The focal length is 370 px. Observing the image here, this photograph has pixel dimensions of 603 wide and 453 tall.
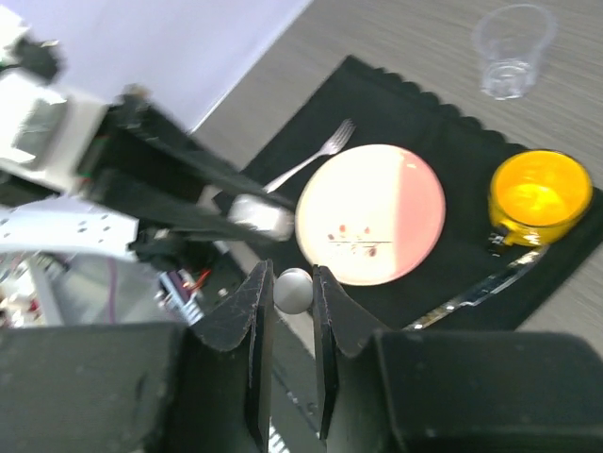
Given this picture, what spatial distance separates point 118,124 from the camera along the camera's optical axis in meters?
0.22

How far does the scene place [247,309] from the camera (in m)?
0.09

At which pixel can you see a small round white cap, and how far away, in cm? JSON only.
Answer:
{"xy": [292, 290], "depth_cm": 12.5}

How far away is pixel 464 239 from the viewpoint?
464mm

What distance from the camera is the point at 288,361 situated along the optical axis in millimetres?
513

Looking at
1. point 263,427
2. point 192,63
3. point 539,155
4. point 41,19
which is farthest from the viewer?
point 192,63

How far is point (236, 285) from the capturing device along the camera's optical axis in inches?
22.87

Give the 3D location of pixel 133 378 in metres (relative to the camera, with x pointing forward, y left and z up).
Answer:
(0.031, 0.014, -0.013)

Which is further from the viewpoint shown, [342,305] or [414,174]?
[414,174]

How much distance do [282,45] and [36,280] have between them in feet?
2.24

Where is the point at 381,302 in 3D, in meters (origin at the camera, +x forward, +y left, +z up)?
(0.481, -0.102, -0.100)

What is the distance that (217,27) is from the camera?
70.8cm

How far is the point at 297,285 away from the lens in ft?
0.41

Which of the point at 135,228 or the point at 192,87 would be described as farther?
the point at 192,87

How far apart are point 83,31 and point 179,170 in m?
0.48

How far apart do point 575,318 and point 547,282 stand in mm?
45

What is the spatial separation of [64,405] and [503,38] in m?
0.58

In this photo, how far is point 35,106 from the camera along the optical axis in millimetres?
167
